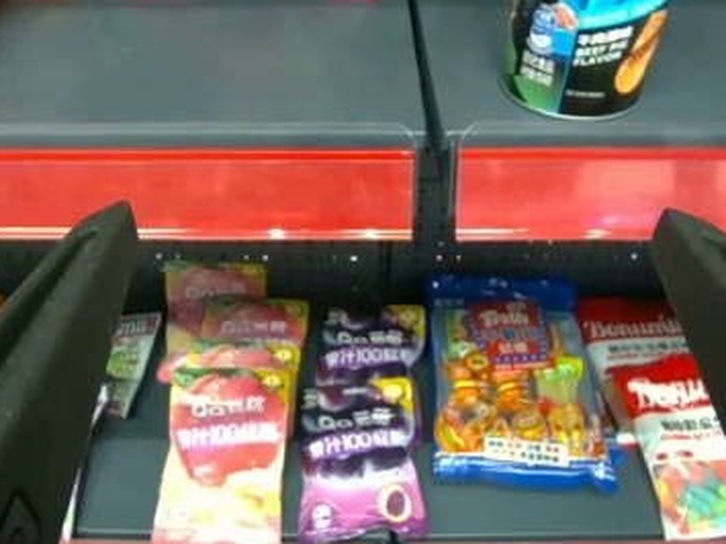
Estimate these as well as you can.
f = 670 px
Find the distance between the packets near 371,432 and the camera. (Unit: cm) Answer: 63.1cm
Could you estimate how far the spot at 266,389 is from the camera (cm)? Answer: 63.5cm
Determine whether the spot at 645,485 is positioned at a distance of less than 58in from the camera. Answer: Yes
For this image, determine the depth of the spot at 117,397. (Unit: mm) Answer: 657mm
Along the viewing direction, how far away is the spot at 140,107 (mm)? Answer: 309mm
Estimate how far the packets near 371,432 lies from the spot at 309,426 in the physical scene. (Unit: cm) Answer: 5.9cm
